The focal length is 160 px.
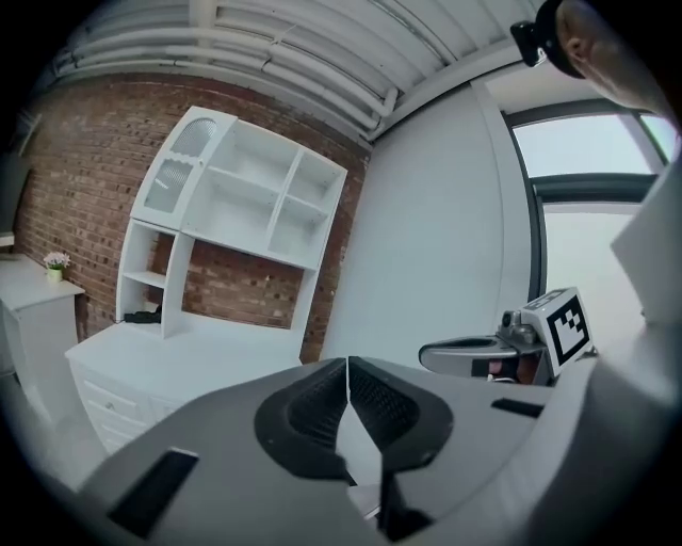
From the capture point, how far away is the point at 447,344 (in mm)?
159

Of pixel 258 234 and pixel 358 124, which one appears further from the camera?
pixel 358 124

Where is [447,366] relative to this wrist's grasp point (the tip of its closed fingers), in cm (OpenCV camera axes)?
(10.7, 4.8, 3.3)

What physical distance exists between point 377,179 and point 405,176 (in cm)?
31.9

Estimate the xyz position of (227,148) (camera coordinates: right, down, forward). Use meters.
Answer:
(-0.631, -0.690, 0.637)

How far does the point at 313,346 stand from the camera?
3.985 feet

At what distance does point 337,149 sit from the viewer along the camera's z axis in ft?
3.926

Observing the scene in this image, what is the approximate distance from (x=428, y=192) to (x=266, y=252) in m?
0.874

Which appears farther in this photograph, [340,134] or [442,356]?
[340,134]

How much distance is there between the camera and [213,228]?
2.488 ft

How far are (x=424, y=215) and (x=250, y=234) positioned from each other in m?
0.965

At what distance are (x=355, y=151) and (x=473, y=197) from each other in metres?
1.212

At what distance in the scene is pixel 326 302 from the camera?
1.247 metres

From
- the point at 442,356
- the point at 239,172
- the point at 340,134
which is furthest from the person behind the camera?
the point at 340,134

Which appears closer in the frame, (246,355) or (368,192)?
(246,355)

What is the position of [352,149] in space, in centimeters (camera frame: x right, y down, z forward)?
(9.2, -115.3, 127.4)

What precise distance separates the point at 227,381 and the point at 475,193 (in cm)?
123.1

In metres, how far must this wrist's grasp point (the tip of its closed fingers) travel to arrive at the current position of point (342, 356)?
1.012

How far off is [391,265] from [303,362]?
1.008m

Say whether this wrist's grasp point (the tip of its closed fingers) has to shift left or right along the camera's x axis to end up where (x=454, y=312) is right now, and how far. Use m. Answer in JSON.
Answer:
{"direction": "right", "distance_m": 0.398}

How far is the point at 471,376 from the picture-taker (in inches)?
4.75

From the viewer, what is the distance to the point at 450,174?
0.625 metres

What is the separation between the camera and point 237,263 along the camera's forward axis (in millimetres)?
918

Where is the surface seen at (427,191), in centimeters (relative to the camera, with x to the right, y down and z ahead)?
(44.9, -43.3, 73.2)

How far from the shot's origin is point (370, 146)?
1.375 metres

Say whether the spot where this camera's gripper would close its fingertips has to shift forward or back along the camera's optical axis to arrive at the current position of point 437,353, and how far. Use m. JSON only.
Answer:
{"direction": "forward", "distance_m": 0.042}

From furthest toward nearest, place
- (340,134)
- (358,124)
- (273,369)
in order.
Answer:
(340,134)
(358,124)
(273,369)
